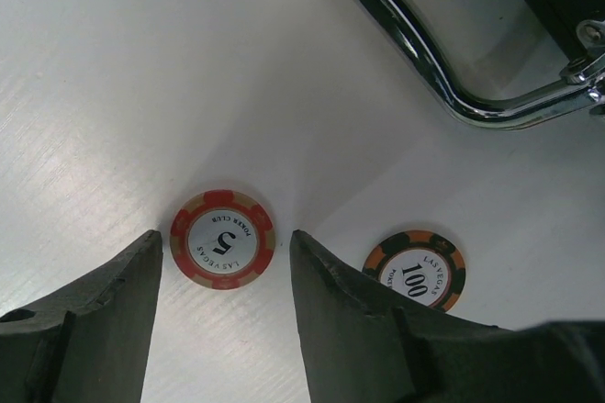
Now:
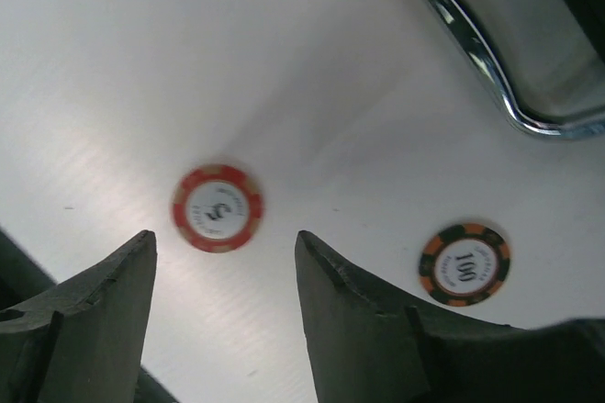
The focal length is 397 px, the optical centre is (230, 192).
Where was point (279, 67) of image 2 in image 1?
[174, 63]
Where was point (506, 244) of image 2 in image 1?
[458, 251]
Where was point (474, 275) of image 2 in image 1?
[425, 289]
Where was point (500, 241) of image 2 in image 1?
[452, 249]
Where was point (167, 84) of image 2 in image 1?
[47, 91]
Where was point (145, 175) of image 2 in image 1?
[35, 197]
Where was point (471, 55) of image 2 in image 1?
[395, 34]
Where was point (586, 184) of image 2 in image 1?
[544, 177]
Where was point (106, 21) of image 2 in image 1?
out of view
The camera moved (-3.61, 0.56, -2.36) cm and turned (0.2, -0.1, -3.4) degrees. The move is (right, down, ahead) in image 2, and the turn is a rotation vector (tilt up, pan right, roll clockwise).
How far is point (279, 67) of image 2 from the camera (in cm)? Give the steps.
Same point in image 1: (174, 63)
Lens distortion: small
Without the rotation = (174, 63) rotated by (-0.2, 0.1, 3.4) degrees = (182, 61)
Shift in x = 182 - 279 = -97 px
Pixels from centre = 182 - 230 = -48 px
Depth = (focal length * move right - pixels from centre * move ahead) / shift = (397 * (-3.61) - (-48) * (-2.36)) / (-97) = (-1433.17 - 113.28) / (-97) = -1546.45 / (-97) = 15.9 cm
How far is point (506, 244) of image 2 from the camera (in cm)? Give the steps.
Same point in image 1: (458, 251)
Lens distortion: small
Without the rotation = (458, 251) rotated by (-0.2, 0.1, 3.4) degrees = (455, 266)
Shift in x = 455 - 506 = -51 px
Pixels from centre = 455 - 230 = 225 px
Depth = (focal length * move right - pixels from centre * move ahead) / shift = (397 * (-3.61) - 225 * (-2.36)) / (-51) = (-1433.17 - (-531)) / (-51) = -902.17 / (-51) = 17.7 cm
